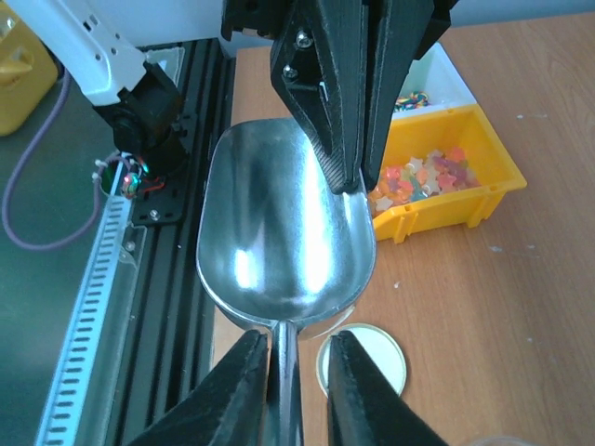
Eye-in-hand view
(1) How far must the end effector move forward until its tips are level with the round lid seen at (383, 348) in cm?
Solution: 20.6 cm
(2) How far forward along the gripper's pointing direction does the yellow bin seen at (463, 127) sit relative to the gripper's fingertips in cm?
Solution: 37.9 cm
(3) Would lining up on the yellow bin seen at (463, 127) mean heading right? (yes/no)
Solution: Yes
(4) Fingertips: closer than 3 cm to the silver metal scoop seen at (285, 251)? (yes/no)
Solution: No
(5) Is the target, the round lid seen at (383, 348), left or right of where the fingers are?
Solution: Right
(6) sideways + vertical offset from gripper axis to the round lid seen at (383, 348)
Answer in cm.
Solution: 8.2 cm to the right and 20.3 cm down
